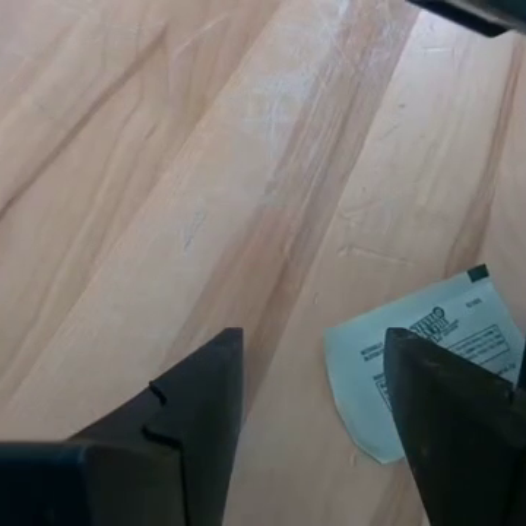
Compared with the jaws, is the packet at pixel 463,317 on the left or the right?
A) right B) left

A

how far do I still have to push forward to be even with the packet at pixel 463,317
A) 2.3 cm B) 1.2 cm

A

